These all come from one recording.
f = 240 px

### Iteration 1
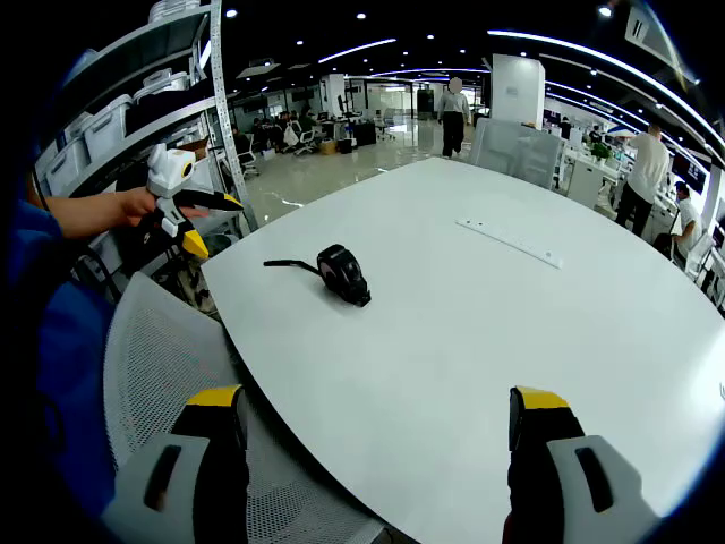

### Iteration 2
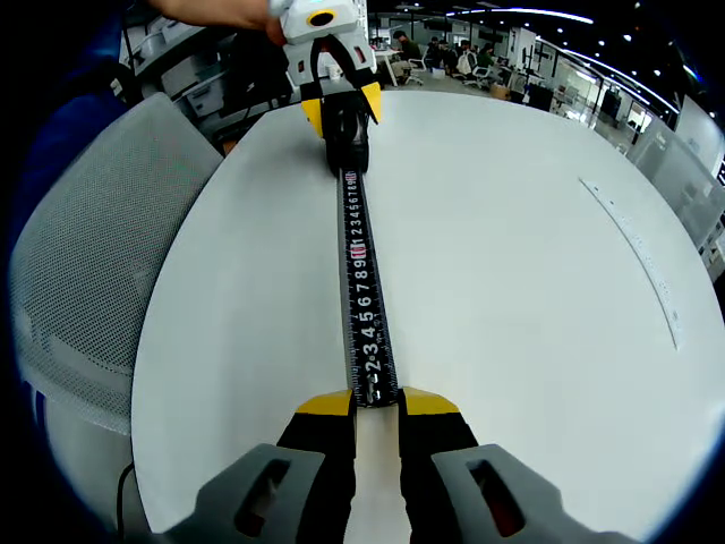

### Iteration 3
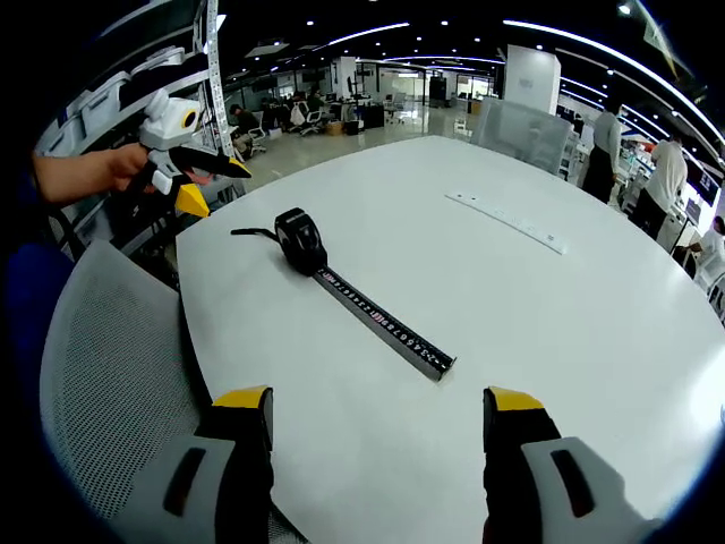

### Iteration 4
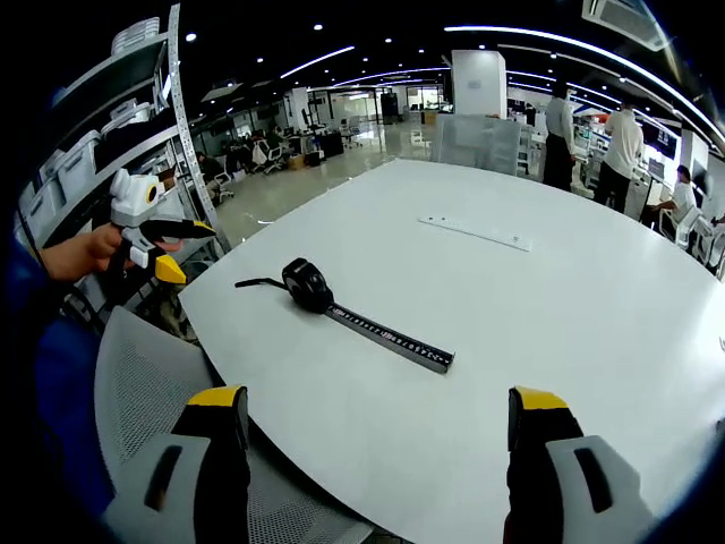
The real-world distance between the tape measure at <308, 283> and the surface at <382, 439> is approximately 25.9cm.
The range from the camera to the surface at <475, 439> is 22.0cm.
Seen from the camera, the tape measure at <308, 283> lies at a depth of 38.4cm.
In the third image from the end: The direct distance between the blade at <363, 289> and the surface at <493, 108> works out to 57.7cm.
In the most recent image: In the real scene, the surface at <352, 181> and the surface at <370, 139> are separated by 528.1cm, point to point.
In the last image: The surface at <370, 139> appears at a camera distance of 527.1cm.
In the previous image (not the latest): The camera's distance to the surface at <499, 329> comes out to 26.8cm.
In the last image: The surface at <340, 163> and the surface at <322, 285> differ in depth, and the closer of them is the surface at <322, 285>.
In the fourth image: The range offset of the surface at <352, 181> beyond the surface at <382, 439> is 69.8cm.
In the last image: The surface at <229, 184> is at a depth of 466.3cm.
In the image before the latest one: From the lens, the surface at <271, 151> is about 397.8cm away.
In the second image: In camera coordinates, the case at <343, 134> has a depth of 20.5cm.
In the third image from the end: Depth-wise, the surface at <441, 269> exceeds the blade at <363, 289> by 2.3cm.
